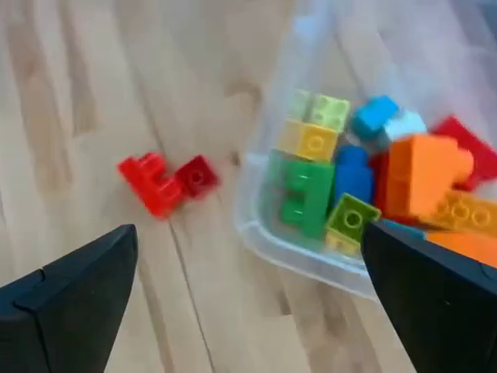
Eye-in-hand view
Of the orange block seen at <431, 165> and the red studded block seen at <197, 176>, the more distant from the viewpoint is the red studded block.
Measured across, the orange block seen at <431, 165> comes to 6.1 cm.
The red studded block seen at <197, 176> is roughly 3.2 cm across.
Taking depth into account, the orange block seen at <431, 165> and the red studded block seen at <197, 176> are 19.5 cm apart.
